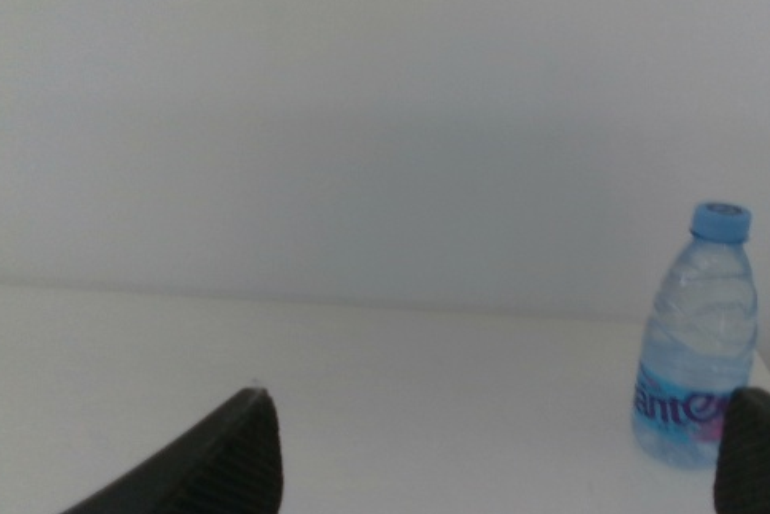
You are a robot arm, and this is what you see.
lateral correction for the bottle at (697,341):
13.0 cm to the right
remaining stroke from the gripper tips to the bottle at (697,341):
27.7 cm
